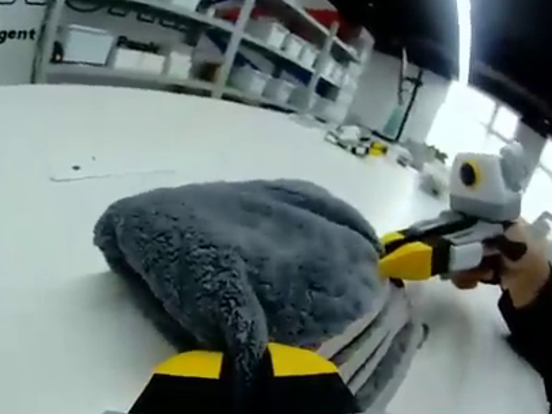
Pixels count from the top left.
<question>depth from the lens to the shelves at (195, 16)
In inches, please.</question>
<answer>70.8</answer>
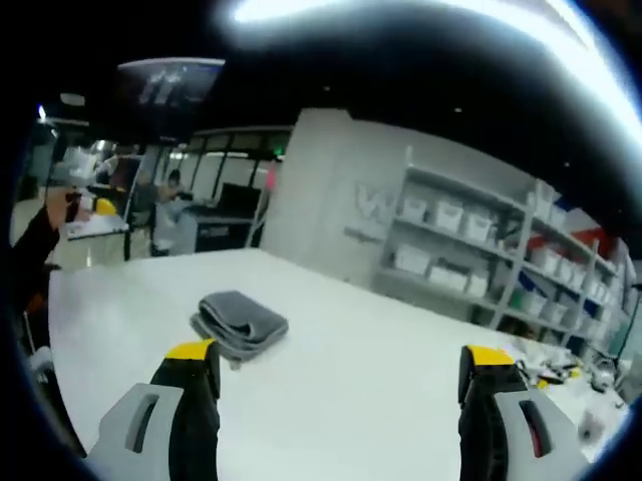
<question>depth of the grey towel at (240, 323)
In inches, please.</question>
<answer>15.8</answer>
